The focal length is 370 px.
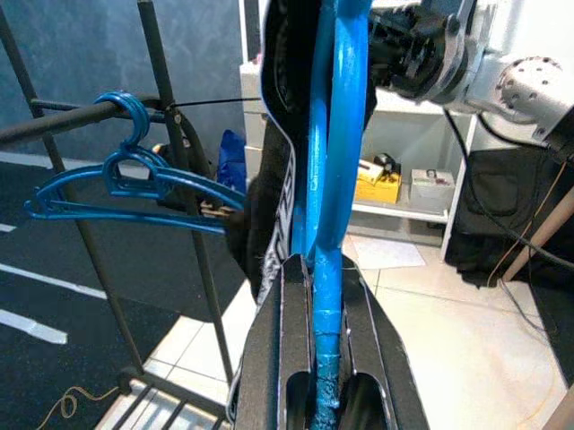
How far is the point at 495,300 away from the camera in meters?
1.343

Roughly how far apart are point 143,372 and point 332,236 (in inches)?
42.19

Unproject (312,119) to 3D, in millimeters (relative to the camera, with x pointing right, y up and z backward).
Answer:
(8, 32, -123)

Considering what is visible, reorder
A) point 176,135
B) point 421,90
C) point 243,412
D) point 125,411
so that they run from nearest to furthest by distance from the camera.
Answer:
point 243,412
point 421,90
point 176,135
point 125,411

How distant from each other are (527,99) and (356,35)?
1.013 feet

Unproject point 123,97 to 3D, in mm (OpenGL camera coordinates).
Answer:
(-212, 149, -462)

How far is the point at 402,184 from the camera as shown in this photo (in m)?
1.649

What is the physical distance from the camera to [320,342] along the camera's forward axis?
0.244 ft

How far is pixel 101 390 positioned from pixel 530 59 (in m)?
1.248

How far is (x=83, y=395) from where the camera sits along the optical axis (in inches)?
41.28

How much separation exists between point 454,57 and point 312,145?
0.245 meters

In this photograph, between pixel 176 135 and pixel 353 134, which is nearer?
pixel 353 134

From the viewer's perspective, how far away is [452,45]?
0.968 feet

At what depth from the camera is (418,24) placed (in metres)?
0.301

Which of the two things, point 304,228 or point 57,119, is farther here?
point 57,119

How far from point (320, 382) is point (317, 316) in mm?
13

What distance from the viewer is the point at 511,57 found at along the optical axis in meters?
0.318

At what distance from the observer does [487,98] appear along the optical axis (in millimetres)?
330

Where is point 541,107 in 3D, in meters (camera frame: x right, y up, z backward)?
(0.217, 0.092, -0.313)

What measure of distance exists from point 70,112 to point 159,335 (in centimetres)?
97.2

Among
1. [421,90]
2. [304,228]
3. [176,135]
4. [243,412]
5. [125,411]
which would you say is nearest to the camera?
[243,412]

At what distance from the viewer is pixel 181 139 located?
1.906 feet

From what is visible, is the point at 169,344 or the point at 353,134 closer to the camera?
the point at 353,134
